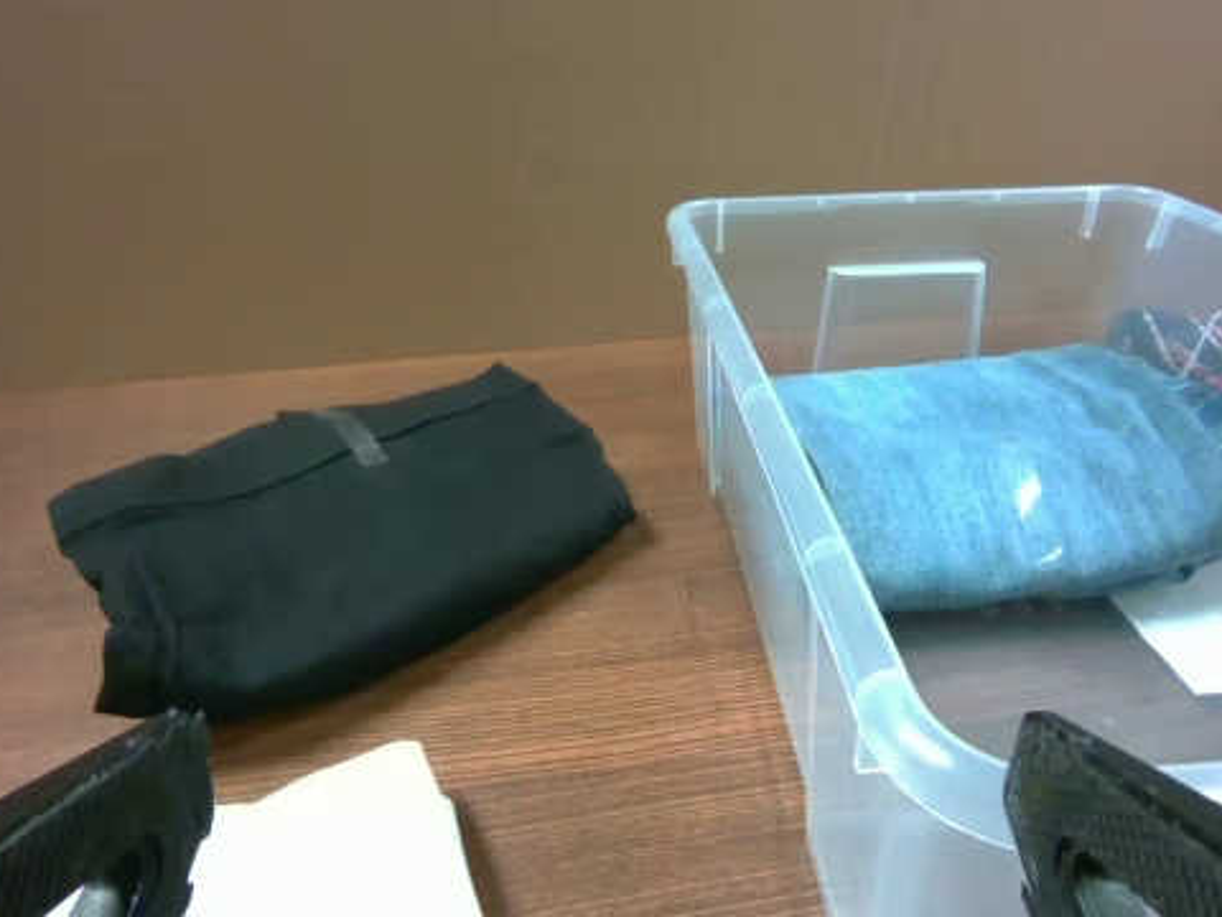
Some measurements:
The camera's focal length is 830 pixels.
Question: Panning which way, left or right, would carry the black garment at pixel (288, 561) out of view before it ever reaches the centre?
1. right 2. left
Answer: 1

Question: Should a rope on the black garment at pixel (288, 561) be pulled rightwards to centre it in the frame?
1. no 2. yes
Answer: 2

